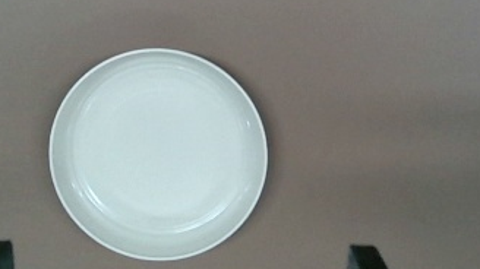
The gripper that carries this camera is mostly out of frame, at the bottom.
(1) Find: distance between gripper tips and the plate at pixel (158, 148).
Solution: 37.3 centimetres
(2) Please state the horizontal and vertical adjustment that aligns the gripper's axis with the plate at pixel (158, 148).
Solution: 4.6 centimetres to the left and 7.3 centimetres down
